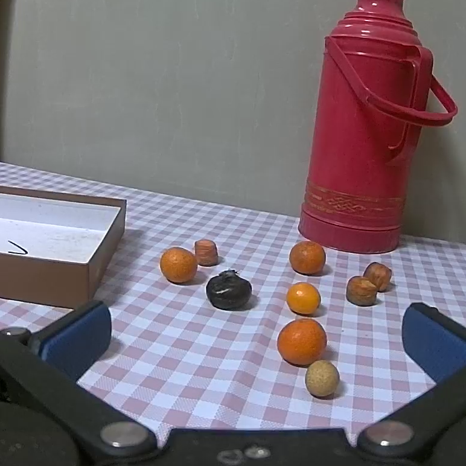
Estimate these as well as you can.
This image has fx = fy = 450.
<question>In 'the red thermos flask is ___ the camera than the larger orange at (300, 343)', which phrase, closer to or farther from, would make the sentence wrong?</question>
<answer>Closer to.</answer>
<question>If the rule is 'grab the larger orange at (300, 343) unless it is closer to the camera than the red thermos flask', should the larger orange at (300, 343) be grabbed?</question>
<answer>No.</answer>
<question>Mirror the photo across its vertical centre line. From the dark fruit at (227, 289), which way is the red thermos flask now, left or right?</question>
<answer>Left.</answer>
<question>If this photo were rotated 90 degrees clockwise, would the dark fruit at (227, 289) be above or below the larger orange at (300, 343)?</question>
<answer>Above.</answer>
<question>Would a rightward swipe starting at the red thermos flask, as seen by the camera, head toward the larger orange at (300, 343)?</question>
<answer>No.</answer>
